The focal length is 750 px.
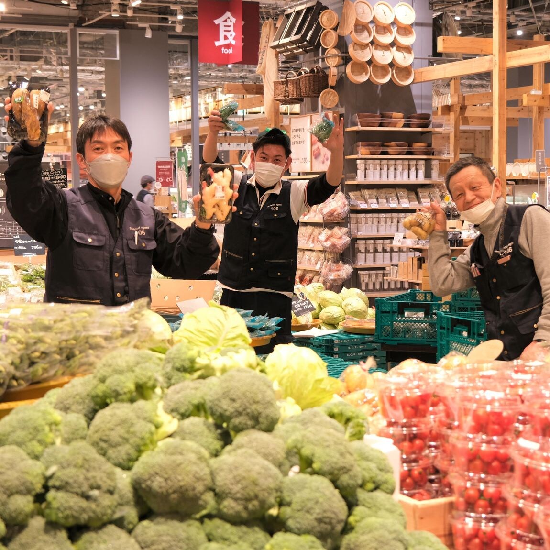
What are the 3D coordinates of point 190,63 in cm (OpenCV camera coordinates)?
(-195, -489, 1727)

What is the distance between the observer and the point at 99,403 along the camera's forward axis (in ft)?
4.66

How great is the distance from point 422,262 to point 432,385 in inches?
215

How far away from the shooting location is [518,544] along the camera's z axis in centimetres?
157

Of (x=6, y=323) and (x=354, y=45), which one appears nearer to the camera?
(x=6, y=323)

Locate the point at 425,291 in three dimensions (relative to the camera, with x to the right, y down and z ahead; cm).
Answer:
(103, 12, 508)

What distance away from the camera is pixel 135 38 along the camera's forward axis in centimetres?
1555

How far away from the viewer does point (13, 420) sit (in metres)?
1.31

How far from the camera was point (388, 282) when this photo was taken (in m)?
9.70

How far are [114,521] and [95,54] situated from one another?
15.2 m

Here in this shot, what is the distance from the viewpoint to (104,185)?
3023mm

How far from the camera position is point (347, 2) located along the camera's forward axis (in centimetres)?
883

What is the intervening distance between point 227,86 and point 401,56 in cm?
234

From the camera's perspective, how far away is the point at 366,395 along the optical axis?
6.49 feet

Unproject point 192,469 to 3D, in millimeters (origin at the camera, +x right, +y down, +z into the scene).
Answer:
(-136, 320, 1229)

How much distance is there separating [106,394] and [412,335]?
3.88m

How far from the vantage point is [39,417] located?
130 centimetres

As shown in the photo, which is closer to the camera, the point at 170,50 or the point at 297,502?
the point at 297,502

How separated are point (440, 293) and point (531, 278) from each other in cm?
50

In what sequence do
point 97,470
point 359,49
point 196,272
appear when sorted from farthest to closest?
point 359,49 > point 196,272 > point 97,470

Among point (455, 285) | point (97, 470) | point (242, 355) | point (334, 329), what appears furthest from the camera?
point (334, 329)

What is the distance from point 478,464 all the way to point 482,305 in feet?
6.93

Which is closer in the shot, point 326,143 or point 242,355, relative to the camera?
point 242,355
